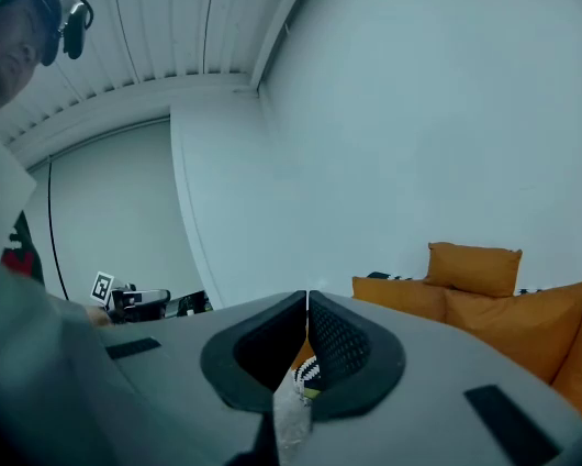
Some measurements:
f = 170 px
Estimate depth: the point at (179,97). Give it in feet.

~4.0 ft

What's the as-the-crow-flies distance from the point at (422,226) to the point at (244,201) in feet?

~4.4 ft

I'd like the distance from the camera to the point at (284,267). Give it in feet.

~5.2 ft

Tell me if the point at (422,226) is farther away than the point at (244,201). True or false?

false

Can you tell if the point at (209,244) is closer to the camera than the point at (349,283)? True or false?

false

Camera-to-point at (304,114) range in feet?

~3.5 ft

